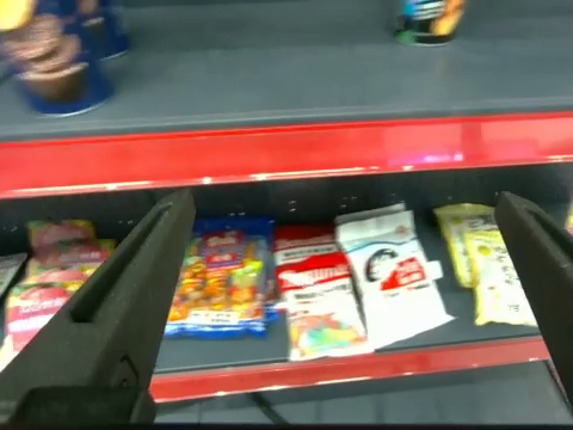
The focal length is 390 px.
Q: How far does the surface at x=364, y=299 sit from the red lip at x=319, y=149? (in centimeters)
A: 39.1 cm
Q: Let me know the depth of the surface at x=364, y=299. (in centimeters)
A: 62.9 cm
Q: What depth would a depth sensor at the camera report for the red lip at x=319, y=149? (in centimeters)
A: 30.2 cm
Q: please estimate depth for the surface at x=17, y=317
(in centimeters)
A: 65.0 cm
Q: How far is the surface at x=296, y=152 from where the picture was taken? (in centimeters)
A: 30.2 cm
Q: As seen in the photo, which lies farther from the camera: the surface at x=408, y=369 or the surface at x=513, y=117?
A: the surface at x=408, y=369
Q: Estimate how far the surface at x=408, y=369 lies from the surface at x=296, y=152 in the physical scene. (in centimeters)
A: 46.4 cm
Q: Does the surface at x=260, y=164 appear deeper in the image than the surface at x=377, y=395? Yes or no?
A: no
